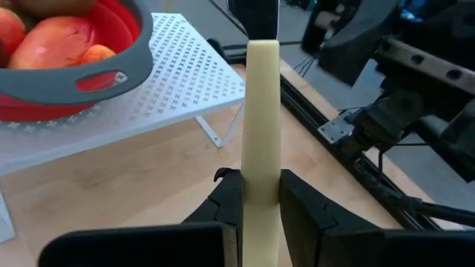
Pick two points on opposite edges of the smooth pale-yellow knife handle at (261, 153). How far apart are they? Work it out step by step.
Physical size ≈ 1.5 cm
Edges: (242, 153), (280, 153)
Apparent size = 280 - 242 = 38 px
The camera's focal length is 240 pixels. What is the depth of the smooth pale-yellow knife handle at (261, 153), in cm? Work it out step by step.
Depth = focal length · physical size / apparent size = 240 · 1.5 / 38 = 9.5 cm
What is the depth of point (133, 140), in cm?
38.9
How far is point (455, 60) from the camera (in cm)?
13.7
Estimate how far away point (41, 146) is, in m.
0.194
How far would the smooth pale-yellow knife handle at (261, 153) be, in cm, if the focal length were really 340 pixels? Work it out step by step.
Depth = focal length · physical size / apparent size = 340 · 1.5 / 38 = 13.4 cm
